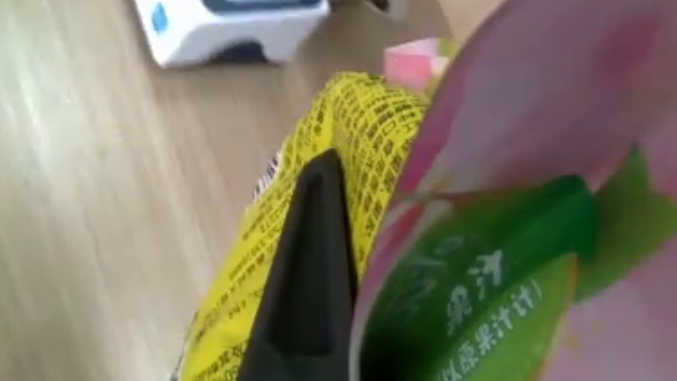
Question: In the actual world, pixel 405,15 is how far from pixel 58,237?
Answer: 37.7 centimetres

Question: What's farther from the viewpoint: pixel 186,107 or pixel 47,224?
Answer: pixel 186,107

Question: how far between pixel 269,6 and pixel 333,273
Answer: 32.6 centimetres

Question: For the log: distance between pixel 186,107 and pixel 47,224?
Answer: 11.7 centimetres

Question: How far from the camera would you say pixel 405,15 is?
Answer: 55.4 centimetres

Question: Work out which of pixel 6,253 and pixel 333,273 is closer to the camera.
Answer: pixel 333,273

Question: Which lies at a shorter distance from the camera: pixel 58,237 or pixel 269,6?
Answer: pixel 58,237

